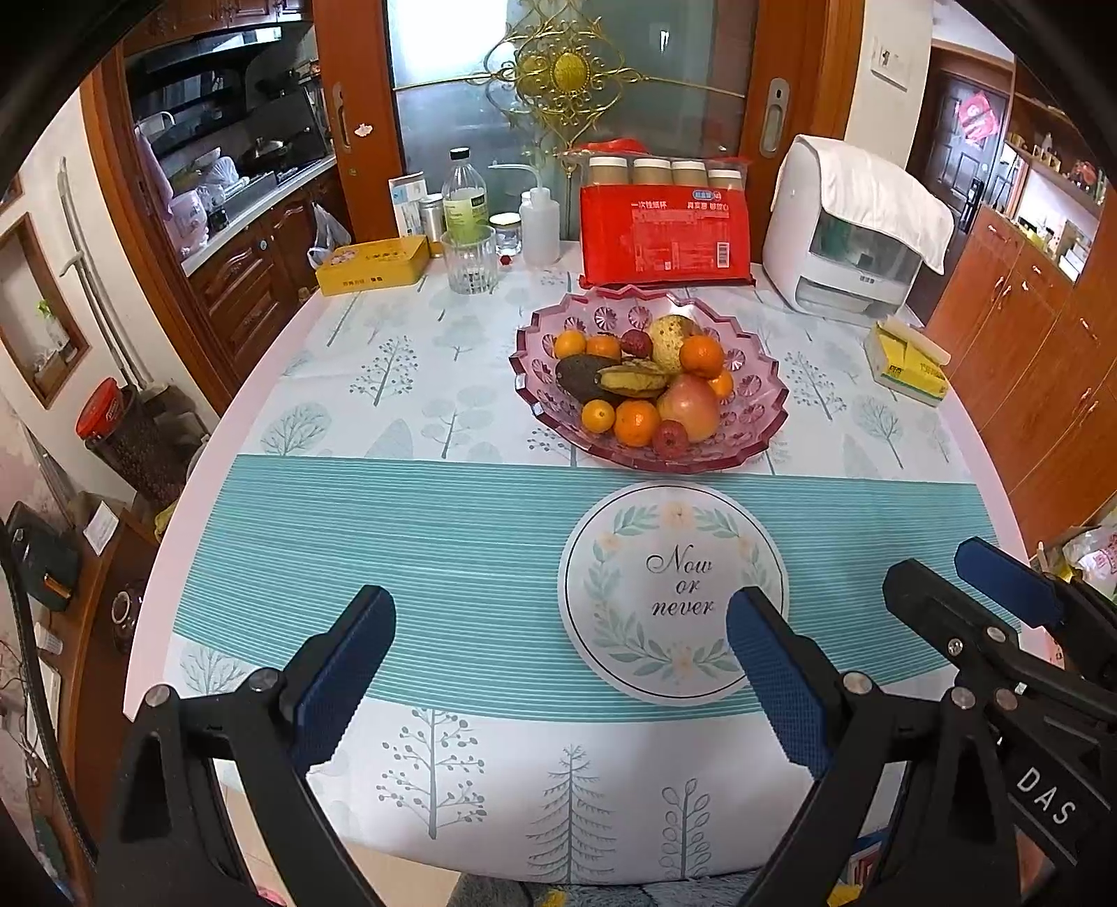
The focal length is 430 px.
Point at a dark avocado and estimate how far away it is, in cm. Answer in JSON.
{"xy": [576, 372], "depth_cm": 41.0}
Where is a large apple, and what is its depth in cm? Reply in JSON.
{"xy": [688, 401], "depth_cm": 38.3}
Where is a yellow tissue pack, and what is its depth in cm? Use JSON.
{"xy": [898, 366], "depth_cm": 46.6}
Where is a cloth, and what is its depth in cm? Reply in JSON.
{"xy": [866, 190], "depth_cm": 38.8}
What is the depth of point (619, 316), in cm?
48.9
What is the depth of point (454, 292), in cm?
60.3
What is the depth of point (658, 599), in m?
0.336
